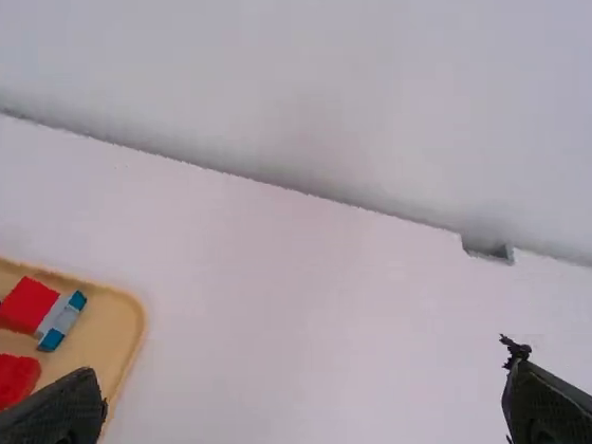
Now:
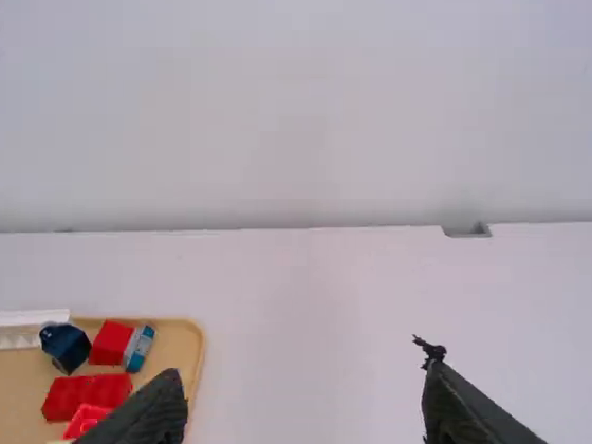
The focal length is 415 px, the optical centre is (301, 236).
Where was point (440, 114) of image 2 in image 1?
[514, 110]
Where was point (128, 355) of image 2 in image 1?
[43, 331]
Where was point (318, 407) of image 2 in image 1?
out of view
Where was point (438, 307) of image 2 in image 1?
[430, 347]
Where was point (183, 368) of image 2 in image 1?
[109, 359]
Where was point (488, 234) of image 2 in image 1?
[511, 261]
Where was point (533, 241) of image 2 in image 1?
[556, 284]
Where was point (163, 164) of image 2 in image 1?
[148, 69]
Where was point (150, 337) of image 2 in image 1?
[78, 308]
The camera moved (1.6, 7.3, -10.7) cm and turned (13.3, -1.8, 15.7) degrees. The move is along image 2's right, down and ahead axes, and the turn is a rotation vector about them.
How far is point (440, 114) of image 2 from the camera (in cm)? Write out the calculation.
Same point in image 1: (514, 110)
Lens distortion: small
Without the rotation = (514, 110) rotated by (-13.3, 1.8, -15.7) degrees = (490, 156)
Shift in x = 490 - 440 = 50 px
Pixels from centre = 490 - 301 = 189 px
Depth = (focal length × move right - pixels from centre × move ahead) / shift = (415 × 1.6 - 189 × (-10.7)) / 50 = (664 - (-2022.3)) / 50 = 2686.3 / 50 = 53.7 cm
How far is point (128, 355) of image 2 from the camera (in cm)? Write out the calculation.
Same point in image 1: (43, 331)
Lens distortion: small
Without the rotation = (43, 331) rotated by (-13.3, 1.8, -15.7) degrees = (86, 510)
Shift in y = 510 - 355 = 155 px
Pixels from centre = 510 - 236 = 274 px
Depth = (focal length × move down - pixels from centre × move ahead) / shift = (415 × 7.3 - 274 × (-10.7)) / 155 = (3029.5 - (-2931.8)) / 155 = 5961.3 / 155 = 38.5 cm
